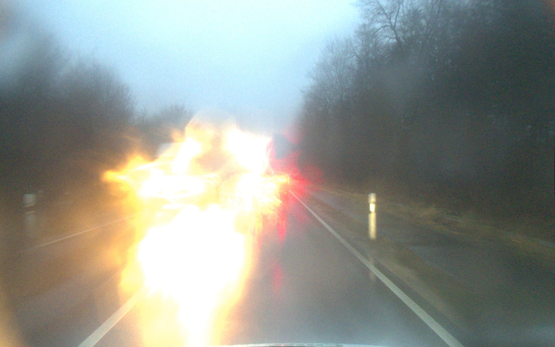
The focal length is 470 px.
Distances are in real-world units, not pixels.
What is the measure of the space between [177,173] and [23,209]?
258 inches

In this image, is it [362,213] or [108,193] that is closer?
[362,213]

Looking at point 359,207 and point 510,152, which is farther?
point 510,152

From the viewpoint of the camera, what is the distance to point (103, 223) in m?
15.0

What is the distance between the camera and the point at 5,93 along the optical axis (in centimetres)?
2263

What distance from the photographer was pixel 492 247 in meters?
11.0

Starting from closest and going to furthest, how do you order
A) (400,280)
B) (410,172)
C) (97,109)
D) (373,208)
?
1. (400,280)
2. (373,208)
3. (97,109)
4. (410,172)

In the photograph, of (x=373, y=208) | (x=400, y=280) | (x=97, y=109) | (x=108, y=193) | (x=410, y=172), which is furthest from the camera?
(x=410, y=172)

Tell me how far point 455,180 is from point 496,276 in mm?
21188

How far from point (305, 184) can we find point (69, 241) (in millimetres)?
11809

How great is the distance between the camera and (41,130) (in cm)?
2281

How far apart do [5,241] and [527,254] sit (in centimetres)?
1157

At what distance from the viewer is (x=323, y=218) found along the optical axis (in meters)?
15.6

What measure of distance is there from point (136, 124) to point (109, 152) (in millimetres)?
3928

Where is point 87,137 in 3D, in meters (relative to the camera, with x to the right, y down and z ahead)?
(-10.50, -1.69, 25.20)

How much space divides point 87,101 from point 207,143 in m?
10.4

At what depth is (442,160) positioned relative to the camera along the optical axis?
2859 cm

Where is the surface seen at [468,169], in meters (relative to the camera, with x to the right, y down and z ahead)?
(9.99, -0.07, 24.98)

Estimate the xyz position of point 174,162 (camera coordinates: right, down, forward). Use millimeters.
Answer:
(-4253, -328, 18377)

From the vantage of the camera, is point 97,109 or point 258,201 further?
point 97,109

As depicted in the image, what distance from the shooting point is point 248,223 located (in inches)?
832

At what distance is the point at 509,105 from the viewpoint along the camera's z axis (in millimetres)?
18710

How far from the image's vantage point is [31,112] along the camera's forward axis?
21.1m
